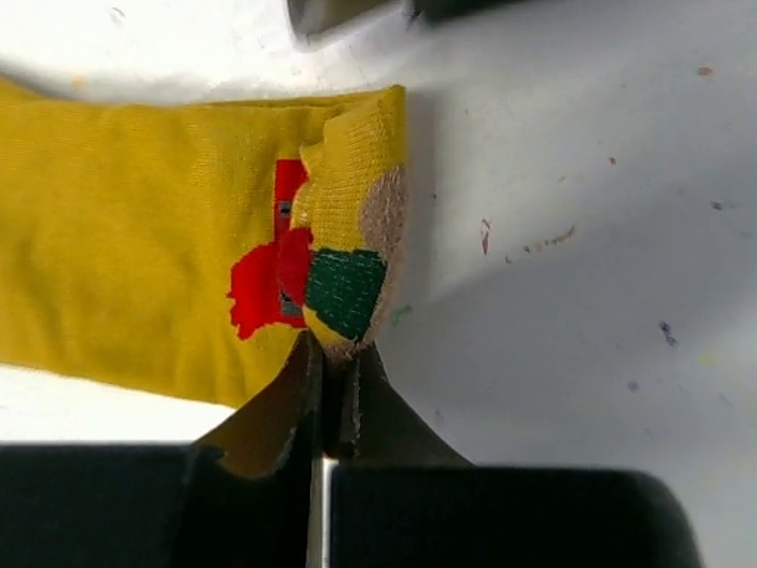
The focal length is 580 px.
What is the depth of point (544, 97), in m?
0.140
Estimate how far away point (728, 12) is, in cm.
13.1
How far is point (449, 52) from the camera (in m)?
0.142
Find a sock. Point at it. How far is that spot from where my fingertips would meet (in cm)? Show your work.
Where the fingertips would meet: at (343, 347), depth ≈ 14.9 cm
Sock: at (155, 249), depth ≈ 16.0 cm
Forward = object depth − fingertip depth = 16.0 − 14.9 = 1.1 cm
Right of the fingertips ≈ -5.3 cm
Down from the fingertips ≈ -2.6 cm
Total distance = √(forward² + right² + down²) = √(1.1² + (-5.3)² + (-2.6)²) = 6.0 cm
